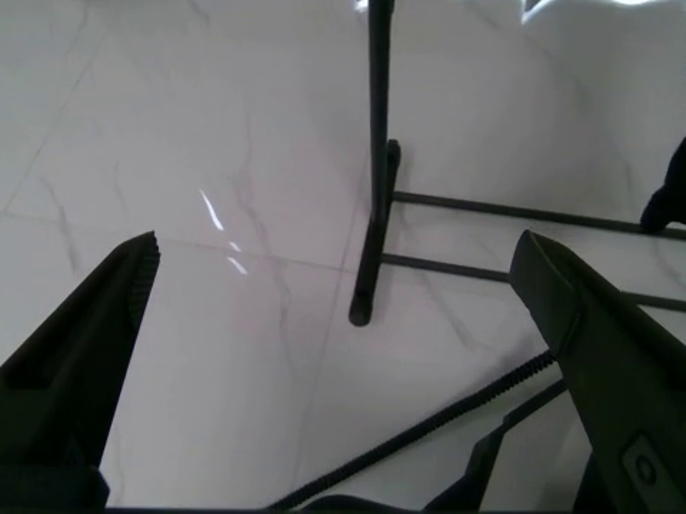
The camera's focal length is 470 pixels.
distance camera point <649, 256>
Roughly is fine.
Depth: 0.90 m.
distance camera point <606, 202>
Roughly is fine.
Depth: 0.95 m.
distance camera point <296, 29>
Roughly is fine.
Depth: 1.19 m.
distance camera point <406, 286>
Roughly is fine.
Depth: 0.89 m.
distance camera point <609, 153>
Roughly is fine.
Depth: 1.00 m.
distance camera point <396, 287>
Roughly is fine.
Depth: 0.89 m.
